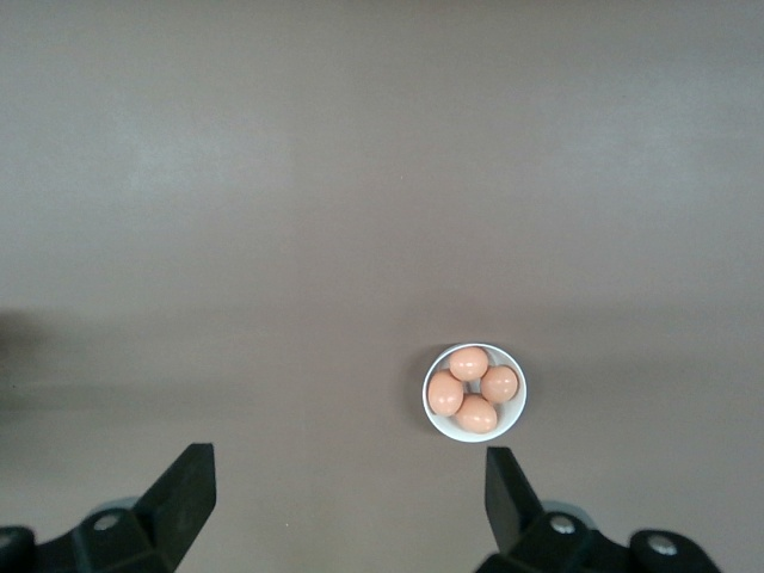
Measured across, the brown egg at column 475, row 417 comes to 44 mm.
